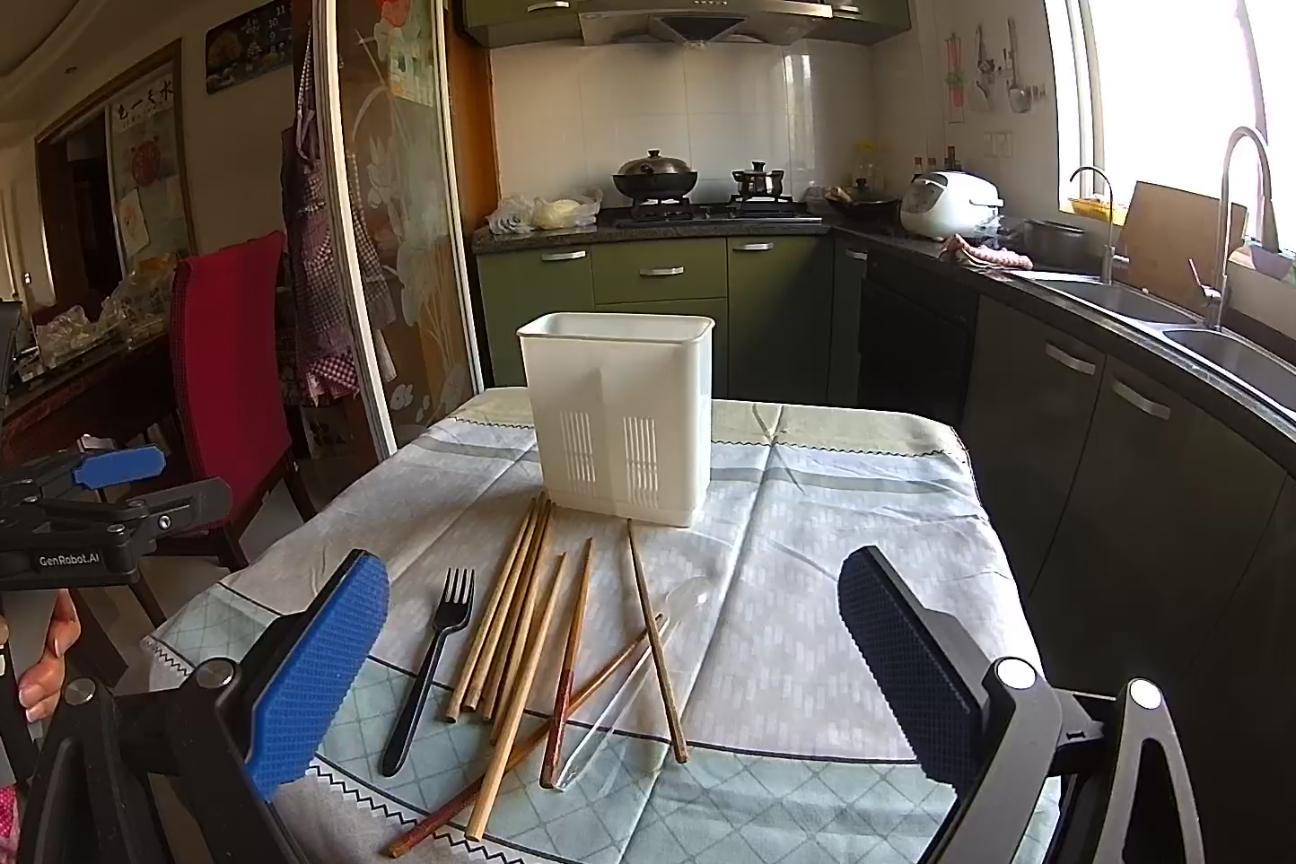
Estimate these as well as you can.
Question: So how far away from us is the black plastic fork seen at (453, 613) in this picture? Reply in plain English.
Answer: Looking through the camera, the black plastic fork seen at (453, 613) is about 35.4 centimetres away.

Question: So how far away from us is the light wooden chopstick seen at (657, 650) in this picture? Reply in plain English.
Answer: Looking through the camera, the light wooden chopstick seen at (657, 650) is about 30.9 centimetres away.

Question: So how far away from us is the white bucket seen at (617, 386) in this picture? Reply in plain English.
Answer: Looking through the camera, the white bucket seen at (617, 386) is about 39.9 centimetres away.

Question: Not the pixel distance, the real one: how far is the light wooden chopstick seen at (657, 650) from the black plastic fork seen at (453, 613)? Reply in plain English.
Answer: Straight-line distance, the light wooden chopstick seen at (657, 650) to the black plastic fork seen at (453, 613): 14.4 centimetres.

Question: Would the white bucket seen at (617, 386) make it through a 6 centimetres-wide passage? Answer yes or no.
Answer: No.

